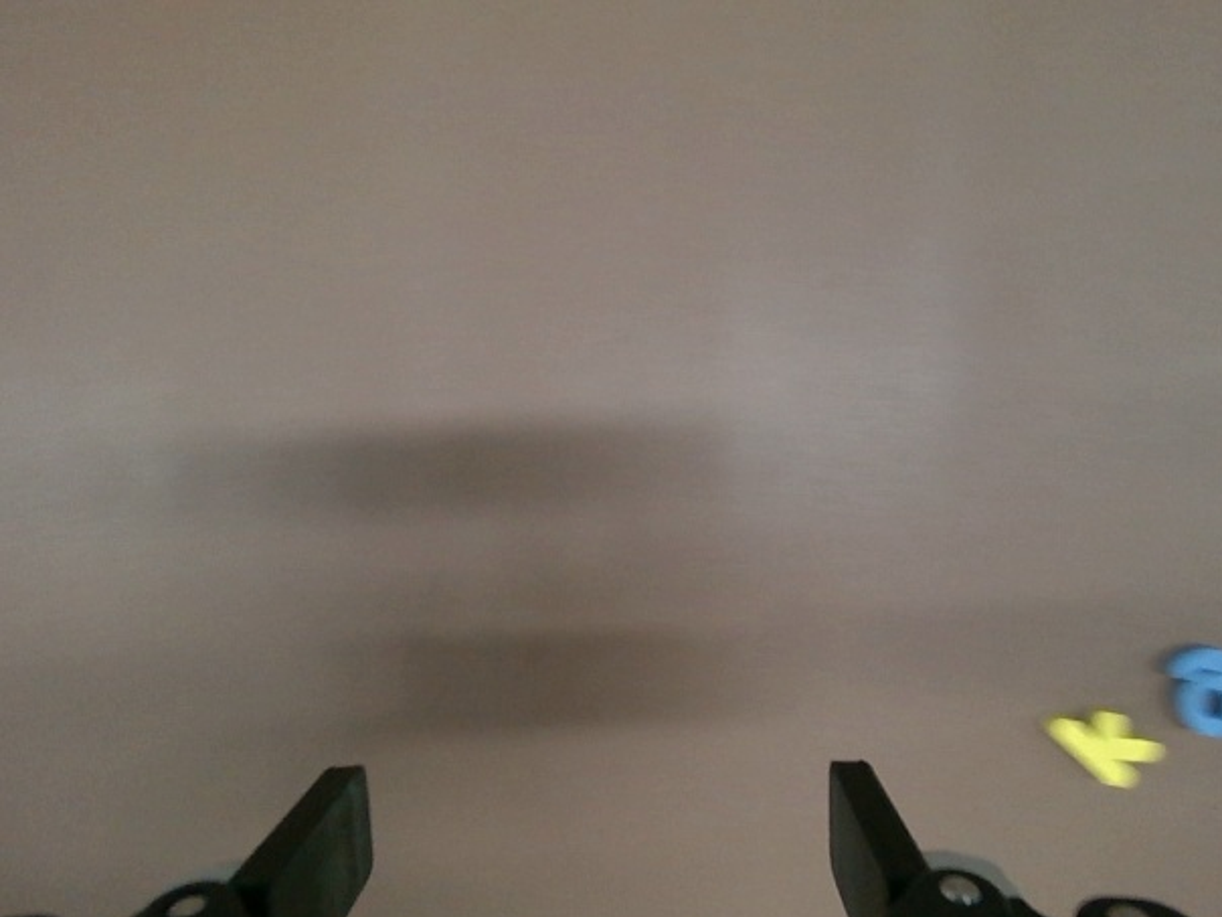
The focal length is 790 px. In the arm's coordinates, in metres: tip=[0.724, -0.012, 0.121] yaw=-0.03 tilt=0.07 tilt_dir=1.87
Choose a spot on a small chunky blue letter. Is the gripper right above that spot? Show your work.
Small chunky blue letter: pixel (1212, 687)
Where the gripper would land: (626, 635)
Gap right in the picture: about 0.214 m
Gap up in the picture: about -0.021 m
Picture right, in the arm's axes = (cos(yaw), sin(yaw)) = (cos(-0.03), sin(-0.03)) = (1.000, -0.030)
Picture up, in the arm's axes = (-sin(yaw), cos(yaw)) = (0.030, 1.000)
Move = gap right * picture right + gap up * picture up = 0.214 * (1.000, -0.030) + (-0.021) * (0.030, 1.000) = (0.213, -0.027) m
Goal = tip + move = (0.724, -0.012) + (0.213, -0.027) = (0.937, -0.039) m
Length of the move = sqrt(0.213^2 + (-0.027)^2) = 0.215 m
Lined up (within 0.02 m)? 0.215 >= 0.02, so no
